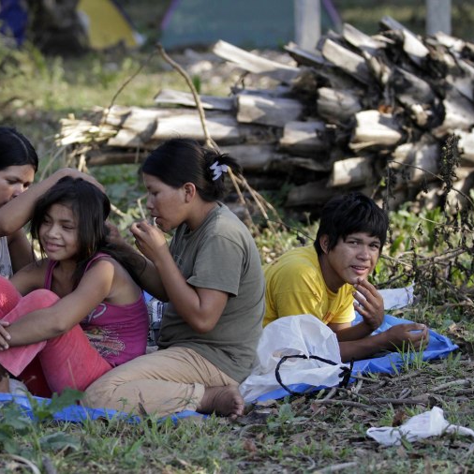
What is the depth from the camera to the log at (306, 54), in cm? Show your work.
Opposite edges: (283, 47), (330, 65)
Physical span parallel to the image plane ≈ 34.1 cm
Apparent span = √((330 - 283)² + (65 - 47)²) = 50 px
Focal length ≈ 1740 px
Depth = focal length · physical span / apparent span = 1740 · 34.1 / 50 = 1186.7 cm
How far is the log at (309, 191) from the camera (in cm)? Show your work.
Opposite edges: (286, 201), (340, 191)
Physical span parallel to the image plane ≈ 37.9 cm
Apparent span = √((340 - 286)² + (201 - 191)²) = 55 px
Depth = focal length · physical span / apparent span = 1740 · 37.9 / 55 = 1199.0 cm
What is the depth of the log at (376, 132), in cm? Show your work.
Opposite edges: (351, 136), (403, 136)
Physical span parallel to the image plane ≈ 33.7 cm
Apparent span = 403 - 351 = 52 px
Depth = focal length · physical span / apparent span = 1740 · 33.7 / 52 = 1127.7 cm
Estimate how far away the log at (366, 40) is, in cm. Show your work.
Opposite edges: (343, 25), (385, 47)
Physical span parallel to the image plane ≈ 32.6 cm
Apparent span = √((385 - 343)² + (47 - 25)²) = 47 px
Depth = focal length · physical span / apparent span = 1740 · 32.6 / 47 = 1206.9 cm
